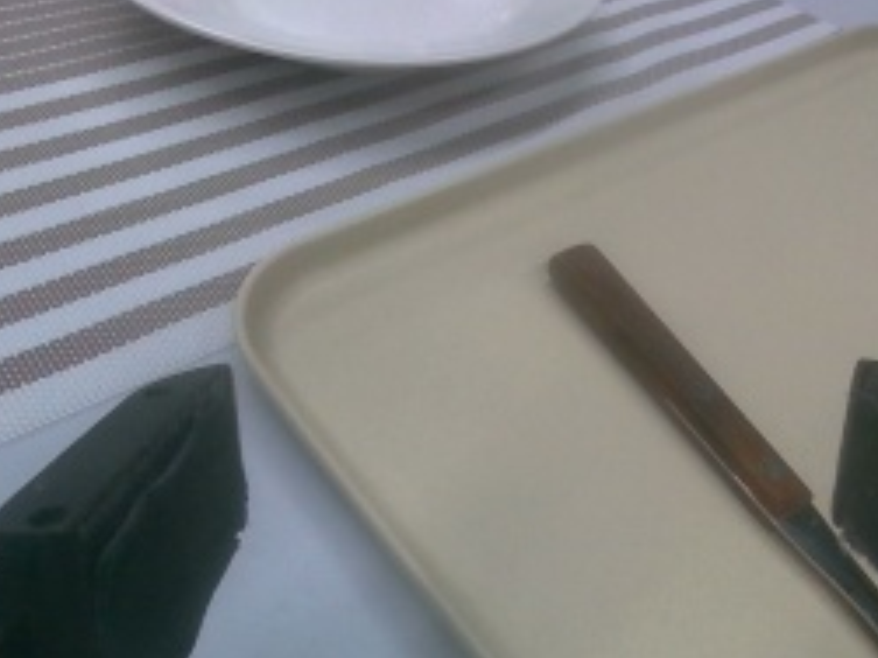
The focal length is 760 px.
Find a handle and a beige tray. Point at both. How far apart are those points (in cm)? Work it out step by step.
Handle: at (606, 302), depth ≈ 22.1 cm
Beige tray: at (869, 208), depth ≈ 28.7 cm
Difference across the image ≈ 11.9 cm
Depth difference = 28.7 - 22.1 = 6.6 cm
Total distance = sqrt(difference across the image^2 + depth difference^2) = sqrt(11.9^2 + 6.6^2) = 13.6 cm
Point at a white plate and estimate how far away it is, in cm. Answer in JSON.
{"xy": [355, 1], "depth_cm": 33.8}
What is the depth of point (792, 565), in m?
0.183
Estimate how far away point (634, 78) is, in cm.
33.6
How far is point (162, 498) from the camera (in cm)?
7.4
